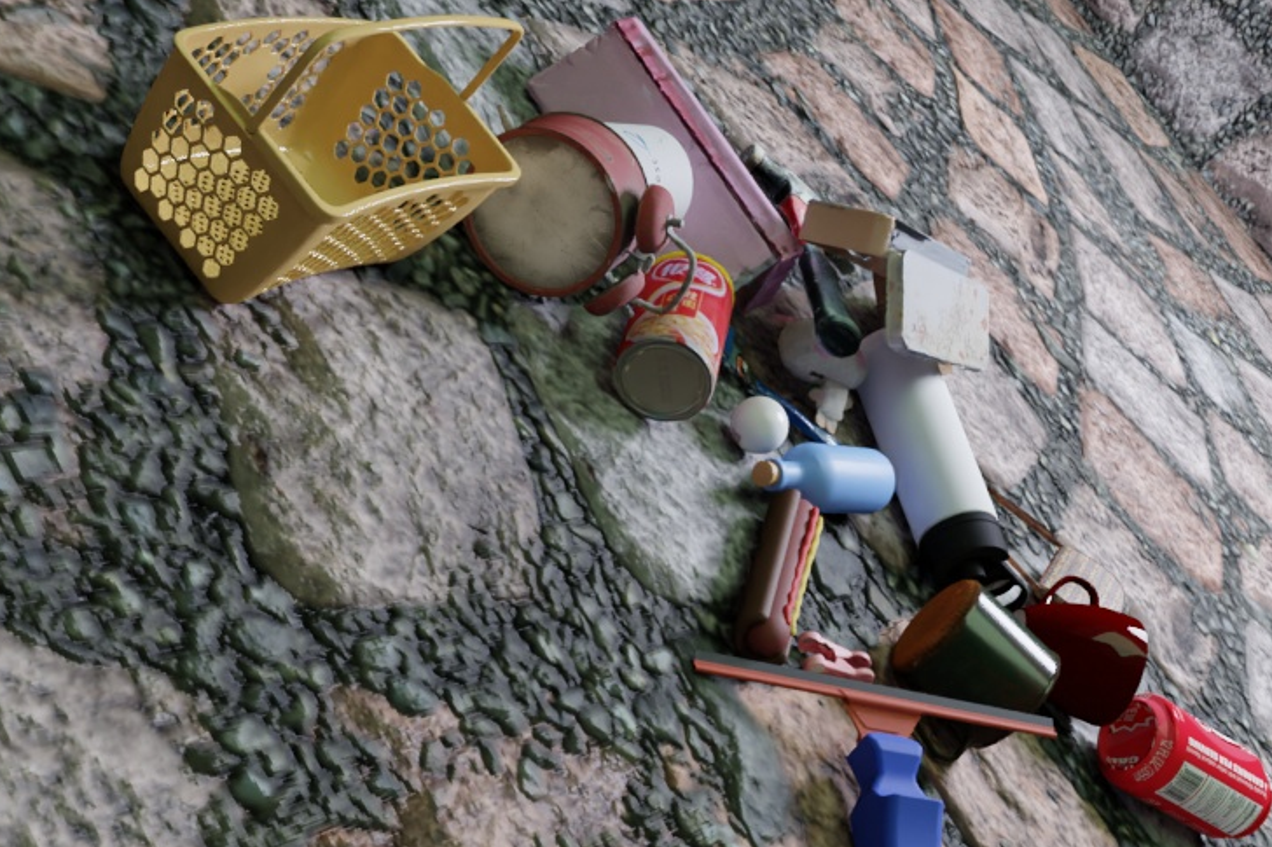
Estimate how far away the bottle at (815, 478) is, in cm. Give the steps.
Opposite edges: (752, 472), (895, 487)
True size across the view ≈ 10.0 cm
Apparent size = √((895 - 752)² + (487 - 472)²) = 144 px
Focal length ≈ 1600 px
Depth = focal length · true size / apparent size = 1600 · 10.0 / 144 = 111.1 cm
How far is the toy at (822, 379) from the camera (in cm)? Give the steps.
Opposite edges: (779, 332), (856, 387)
True size across the view ≈ 7.3 cm
Apparent size = √((856 - 779)² + (387 - 332)²) = 95 px
Depth = focal length · true size / apparent size = 1600 · 7.3 / 95 = 122.9 cm
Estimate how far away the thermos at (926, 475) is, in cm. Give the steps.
Opposite edges: (883, 329), (971, 578)
True size across the view ≈ 20.6 cm
Apparent size = √((971 - 883)² + (578 - 329)²) = 264 px
Depth = focal length · true size / apparent size = 1600 · 20.6 / 264 = 124.8 cm
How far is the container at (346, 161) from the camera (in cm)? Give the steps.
Opposite edges: (120, 168), (519, 168)
True size across the view ≈ 21.1 cm
Apparent size = 519 - 120 = 399 px
Depth = focal length · true size / apparent size = 1600 · 21.1 / 399 = 84.6 cm
